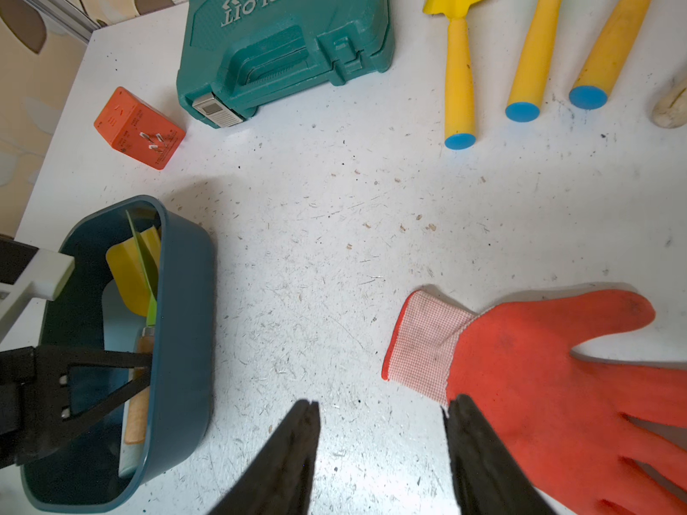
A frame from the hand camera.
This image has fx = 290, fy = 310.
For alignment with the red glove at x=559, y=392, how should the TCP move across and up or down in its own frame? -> Right: 11.1 cm, down: 6.3 cm
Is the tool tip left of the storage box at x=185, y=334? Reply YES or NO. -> NO
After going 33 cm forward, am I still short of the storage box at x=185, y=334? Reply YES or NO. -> NO
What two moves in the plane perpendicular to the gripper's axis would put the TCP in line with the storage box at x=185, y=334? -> Left: 17.6 cm, down: 9.3 cm
